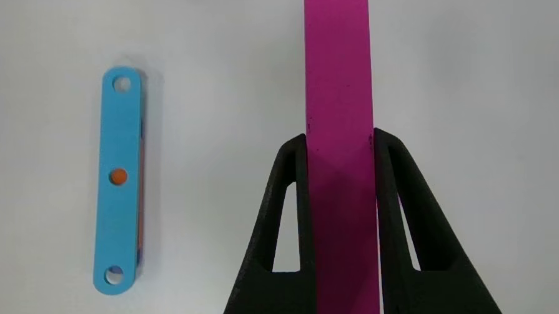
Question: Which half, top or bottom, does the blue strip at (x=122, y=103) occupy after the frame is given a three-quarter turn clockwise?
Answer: bottom

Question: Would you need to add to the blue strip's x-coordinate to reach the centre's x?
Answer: yes

